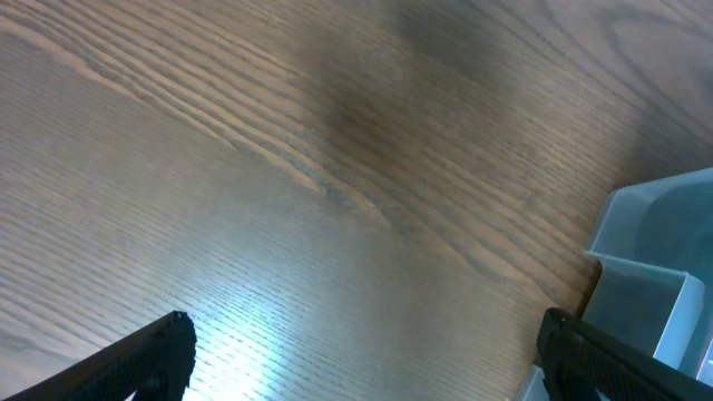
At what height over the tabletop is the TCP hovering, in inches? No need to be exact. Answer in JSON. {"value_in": 8}
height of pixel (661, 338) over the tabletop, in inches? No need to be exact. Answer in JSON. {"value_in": 4}
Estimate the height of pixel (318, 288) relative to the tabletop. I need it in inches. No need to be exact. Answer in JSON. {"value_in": 0}
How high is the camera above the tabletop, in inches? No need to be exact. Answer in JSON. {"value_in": 11}
